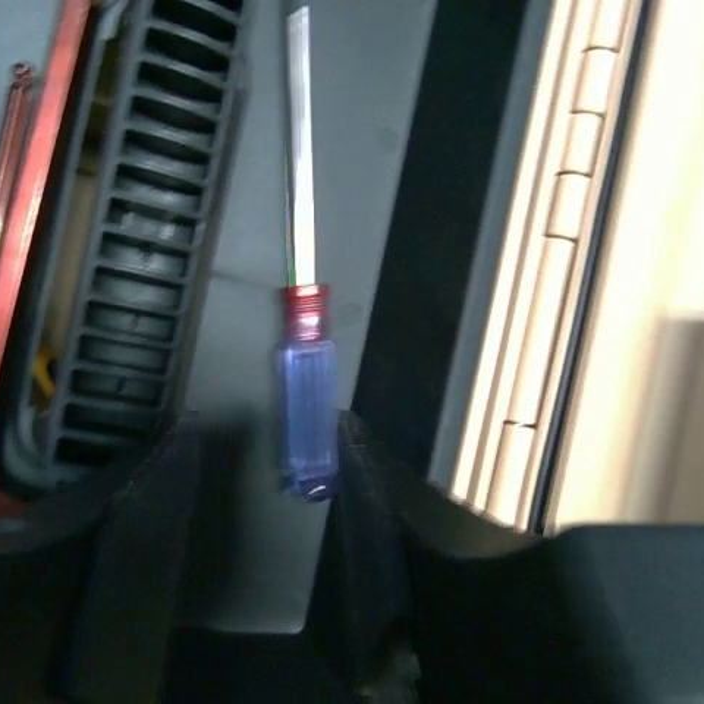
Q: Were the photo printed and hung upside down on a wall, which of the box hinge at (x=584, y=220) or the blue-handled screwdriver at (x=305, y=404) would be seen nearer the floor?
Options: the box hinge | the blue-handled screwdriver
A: the box hinge
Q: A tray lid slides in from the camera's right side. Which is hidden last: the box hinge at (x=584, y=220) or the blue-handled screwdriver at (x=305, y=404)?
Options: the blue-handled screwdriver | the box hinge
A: the blue-handled screwdriver
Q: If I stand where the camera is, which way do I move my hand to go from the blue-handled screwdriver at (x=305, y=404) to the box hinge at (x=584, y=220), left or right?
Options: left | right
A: right
